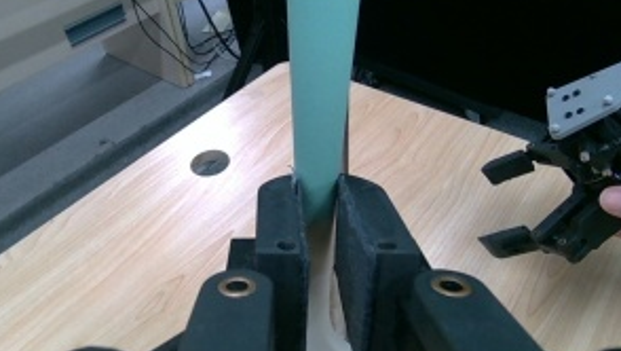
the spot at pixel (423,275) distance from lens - 7.3 centimeters
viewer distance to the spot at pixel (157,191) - 52.6 centimeters
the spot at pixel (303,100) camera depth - 8.8 centimeters
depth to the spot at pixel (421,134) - 58.4 centimeters
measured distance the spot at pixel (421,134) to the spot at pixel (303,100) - 51.6 centimeters
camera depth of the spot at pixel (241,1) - 142.2 centimeters
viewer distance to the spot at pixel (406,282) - 7.7 centimeters
